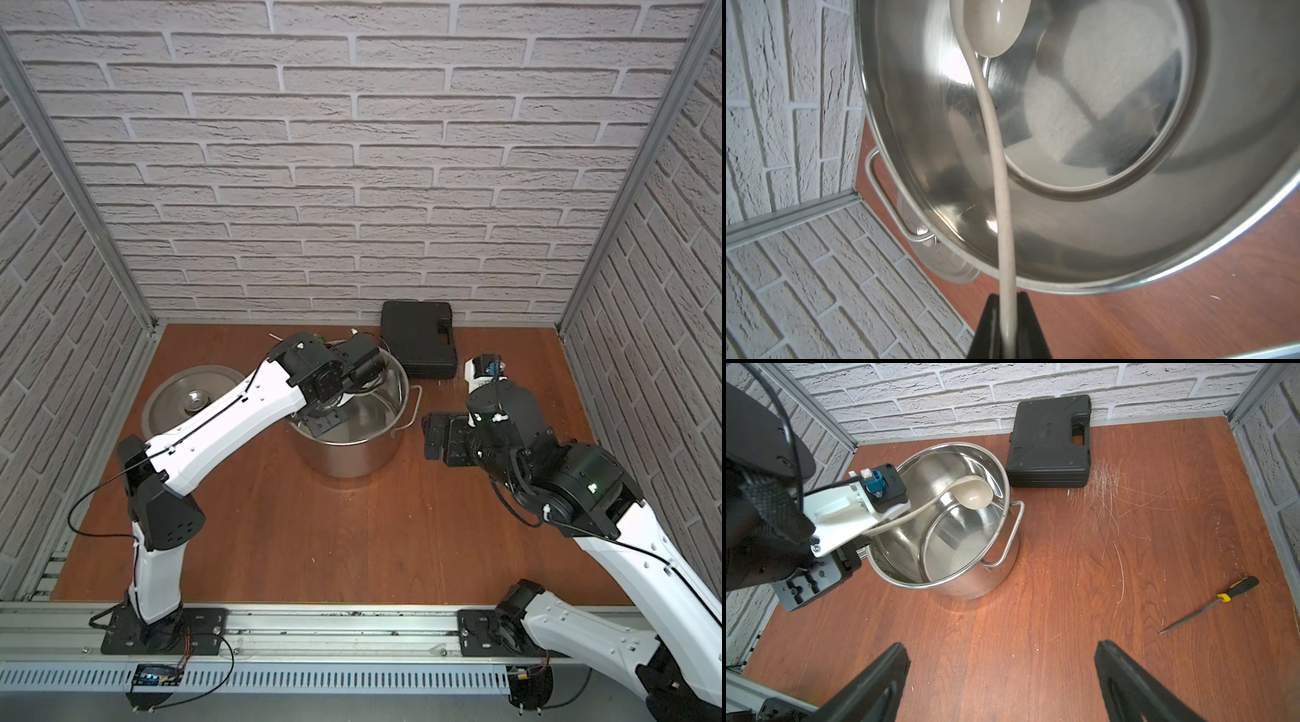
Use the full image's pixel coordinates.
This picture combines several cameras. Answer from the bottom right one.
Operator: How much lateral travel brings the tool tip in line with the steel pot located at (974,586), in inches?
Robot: left by 2.1 in
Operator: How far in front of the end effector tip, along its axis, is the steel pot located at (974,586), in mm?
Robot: ~217 mm
